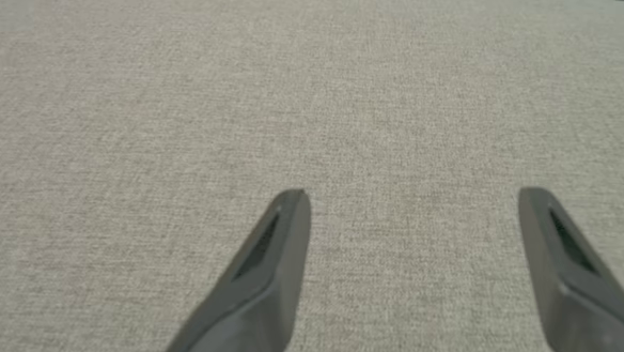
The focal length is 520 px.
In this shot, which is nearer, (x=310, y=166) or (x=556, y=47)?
(x=310, y=166)

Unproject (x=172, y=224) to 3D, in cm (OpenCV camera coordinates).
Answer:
(-4.8, 1.7, 19.9)

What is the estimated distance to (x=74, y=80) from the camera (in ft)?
0.92

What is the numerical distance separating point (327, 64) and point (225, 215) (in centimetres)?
11.7

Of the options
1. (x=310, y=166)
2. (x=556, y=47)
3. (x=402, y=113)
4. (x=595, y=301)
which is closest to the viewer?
(x=595, y=301)

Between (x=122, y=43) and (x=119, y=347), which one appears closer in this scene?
(x=119, y=347)

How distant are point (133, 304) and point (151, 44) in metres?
0.18

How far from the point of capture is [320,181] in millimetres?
211

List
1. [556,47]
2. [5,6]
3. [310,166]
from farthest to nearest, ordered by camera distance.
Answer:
[5,6] → [556,47] → [310,166]

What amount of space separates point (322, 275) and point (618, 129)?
0.16m

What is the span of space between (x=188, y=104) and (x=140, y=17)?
0.11 m

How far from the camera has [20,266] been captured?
191mm

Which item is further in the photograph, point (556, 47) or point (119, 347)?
point (556, 47)

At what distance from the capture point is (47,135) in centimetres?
24.6

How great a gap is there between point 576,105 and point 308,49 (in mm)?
148

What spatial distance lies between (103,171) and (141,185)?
0.74 inches

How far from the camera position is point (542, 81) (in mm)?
259

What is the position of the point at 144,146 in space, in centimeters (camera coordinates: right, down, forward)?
(-6.8, -1.3, 23.6)

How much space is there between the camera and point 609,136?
220 mm

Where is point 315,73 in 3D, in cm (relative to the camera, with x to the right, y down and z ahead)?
(0.2, -5.3, 27.5)

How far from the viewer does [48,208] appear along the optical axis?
0.21m

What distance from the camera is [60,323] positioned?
0.17 meters

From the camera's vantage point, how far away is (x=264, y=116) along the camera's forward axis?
0.25m
